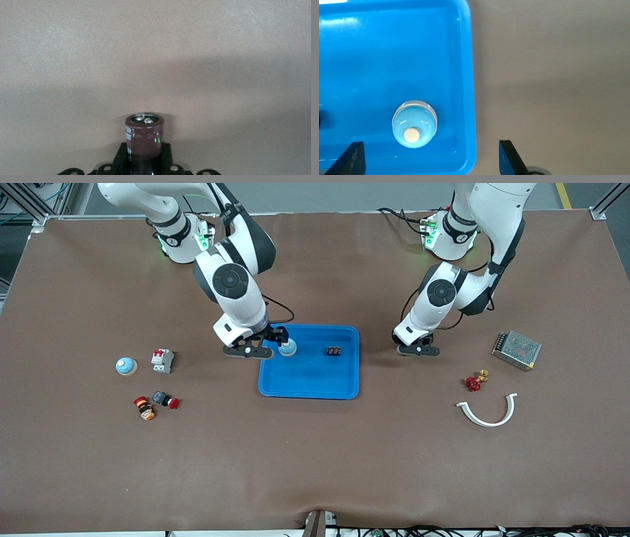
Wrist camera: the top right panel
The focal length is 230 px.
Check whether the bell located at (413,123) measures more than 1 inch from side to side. Yes.
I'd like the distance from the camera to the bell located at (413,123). 30.0 centimeters.
